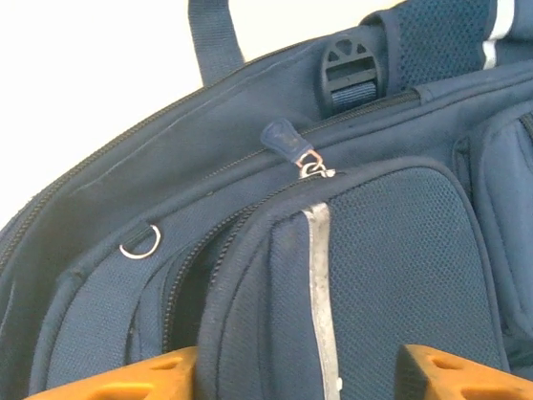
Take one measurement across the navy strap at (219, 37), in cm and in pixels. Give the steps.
Real size ≈ 2.3 cm
Edges: (194, 44), (235, 34)
Size in pixels = sqrt((235 - 194)^2 + (44 - 34)^2) = 42 px
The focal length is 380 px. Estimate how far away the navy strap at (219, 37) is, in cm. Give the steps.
Depth = focal length * real size / size in pixels = 380 * 2.3 / 42 = 20.8 cm
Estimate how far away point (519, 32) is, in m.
0.20
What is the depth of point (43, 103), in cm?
17.7
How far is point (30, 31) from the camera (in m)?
0.17
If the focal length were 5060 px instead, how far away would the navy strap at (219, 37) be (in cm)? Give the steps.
Depth = focal length * real size / size in pixels = 5060 * 2.3 / 42 = 277.1 cm
